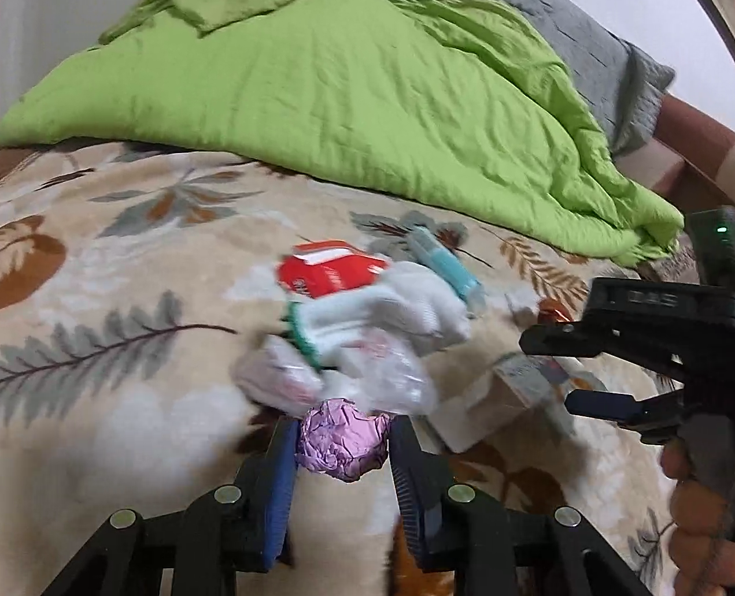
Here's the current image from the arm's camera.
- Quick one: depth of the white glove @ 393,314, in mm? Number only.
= 179
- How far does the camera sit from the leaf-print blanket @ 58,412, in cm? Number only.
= 12.2
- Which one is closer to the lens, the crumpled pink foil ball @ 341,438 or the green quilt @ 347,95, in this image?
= crumpled pink foil ball
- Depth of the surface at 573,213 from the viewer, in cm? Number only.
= 56.0
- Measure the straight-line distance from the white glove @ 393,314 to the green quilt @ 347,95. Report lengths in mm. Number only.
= 363
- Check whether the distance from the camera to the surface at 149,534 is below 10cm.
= yes
